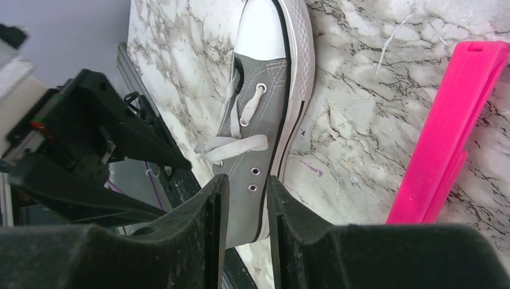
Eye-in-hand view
The left/right gap between the gripper fingers and the pink bar at [479, 60] measures one hundred fifteen millimetres right.
Straight-line range from the fingertips to the shoe at [273, 59]: one hundred two millimetres.
Depth-wise, along the approach, the pink bar at [479, 60] lies in front of the fingers by thirty-two millimetres.
